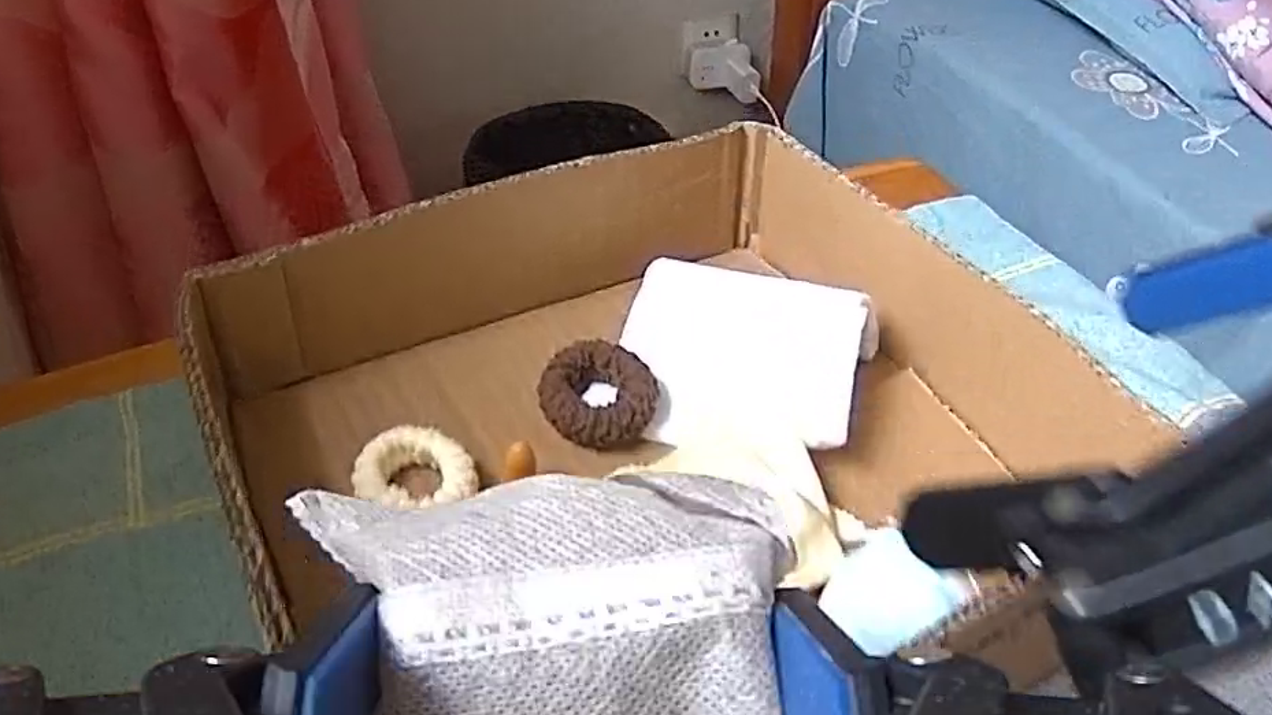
Input: A rope from the camera is just long enough to reach the grey woven cloth pouch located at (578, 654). Would it reach the brown scrunchie located at (593, 425) too?
Output: No
Input: To bring the camera into contact with one of the grey woven cloth pouch or the brown scrunchie located at (593, 425), which needs less travel?
Output: The grey woven cloth pouch
Input: In a list sorted by increasing x-coordinate, would an object exactly at the image centre come after or before the cardboard box located at (434, 314)?
Output: After
Input: Sweeping upward from the bottom border of the picture, would the grey woven cloth pouch be reached before the brown scrunchie located at (593, 425)?
Output: Yes
